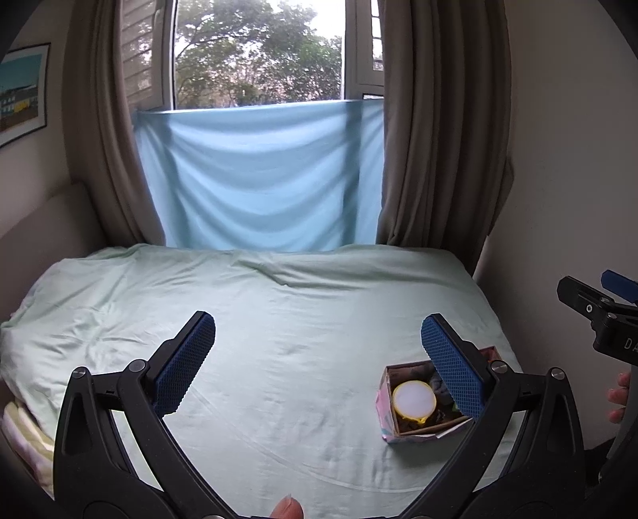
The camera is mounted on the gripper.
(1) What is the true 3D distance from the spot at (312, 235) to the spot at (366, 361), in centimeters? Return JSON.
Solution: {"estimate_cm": 75.8}
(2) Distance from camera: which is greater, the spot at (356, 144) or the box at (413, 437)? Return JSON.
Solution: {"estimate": "spot at (356, 144)"}
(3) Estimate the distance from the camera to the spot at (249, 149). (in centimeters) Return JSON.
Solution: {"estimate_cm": 101.4}
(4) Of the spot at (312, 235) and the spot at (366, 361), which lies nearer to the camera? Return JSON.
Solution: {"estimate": "spot at (366, 361)"}
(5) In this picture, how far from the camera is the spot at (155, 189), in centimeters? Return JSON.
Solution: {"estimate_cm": 107.1}
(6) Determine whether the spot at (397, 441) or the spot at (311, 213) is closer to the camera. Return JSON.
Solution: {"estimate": "spot at (397, 441)"}
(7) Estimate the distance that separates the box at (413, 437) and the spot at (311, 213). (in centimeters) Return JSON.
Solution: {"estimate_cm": 102.1}
